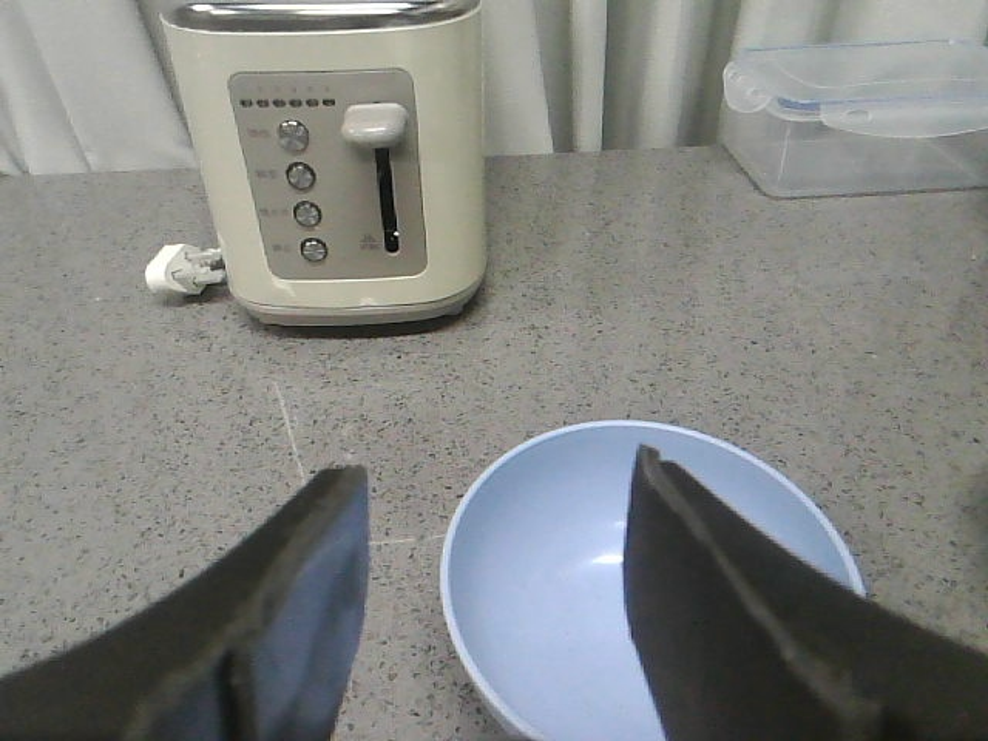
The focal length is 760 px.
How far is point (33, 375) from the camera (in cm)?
41.6
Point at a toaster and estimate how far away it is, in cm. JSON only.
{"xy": [334, 115], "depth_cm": 35.1}
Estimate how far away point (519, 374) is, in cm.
41.0
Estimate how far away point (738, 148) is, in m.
0.61
